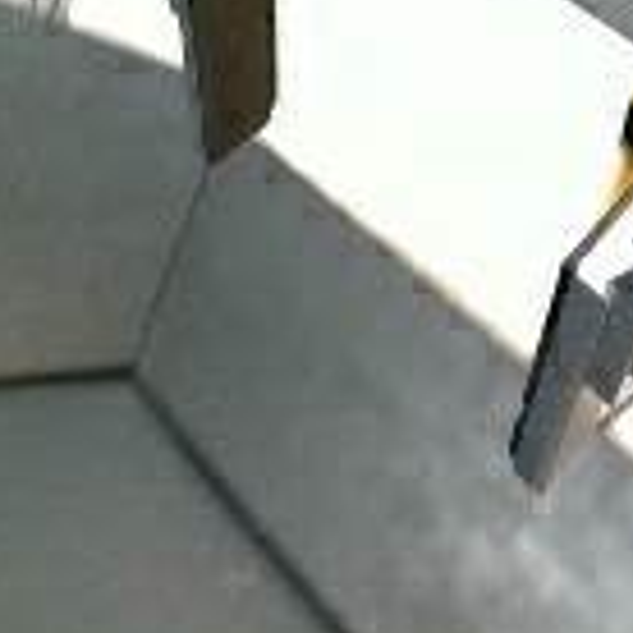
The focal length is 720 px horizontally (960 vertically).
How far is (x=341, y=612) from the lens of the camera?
45.4 centimetres

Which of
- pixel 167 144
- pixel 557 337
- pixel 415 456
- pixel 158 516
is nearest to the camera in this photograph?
pixel 557 337

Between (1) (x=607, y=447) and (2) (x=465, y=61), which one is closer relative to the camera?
(1) (x=607, y=447)

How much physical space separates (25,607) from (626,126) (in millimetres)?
458

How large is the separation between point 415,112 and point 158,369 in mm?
294

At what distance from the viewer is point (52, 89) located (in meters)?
0.545

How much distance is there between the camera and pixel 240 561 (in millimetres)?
468

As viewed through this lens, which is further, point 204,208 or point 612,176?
point 204,208

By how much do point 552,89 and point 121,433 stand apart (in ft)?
1.321

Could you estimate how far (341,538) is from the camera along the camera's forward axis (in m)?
0.477

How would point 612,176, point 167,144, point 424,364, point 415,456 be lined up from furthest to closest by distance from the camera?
1. point 167,144
2. point 612,176
3. point 424,364
4. point 415,456

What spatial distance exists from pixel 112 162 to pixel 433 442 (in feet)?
0.986

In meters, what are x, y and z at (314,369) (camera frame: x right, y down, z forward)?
(-0.002, 0.030, 0.544)

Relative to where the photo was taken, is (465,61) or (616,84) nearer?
(616,84)

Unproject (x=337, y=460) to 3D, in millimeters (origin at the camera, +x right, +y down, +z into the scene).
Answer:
(15, 77, 505)

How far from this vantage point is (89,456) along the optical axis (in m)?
0.479

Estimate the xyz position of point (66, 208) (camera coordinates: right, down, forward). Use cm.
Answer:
(-18.5, -5.9, 54.1)

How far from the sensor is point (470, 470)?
0.488 meters

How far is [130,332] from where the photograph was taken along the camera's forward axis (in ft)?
1.882

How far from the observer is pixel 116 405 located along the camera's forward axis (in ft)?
1.766

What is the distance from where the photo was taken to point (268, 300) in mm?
580

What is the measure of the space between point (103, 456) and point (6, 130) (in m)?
0.184
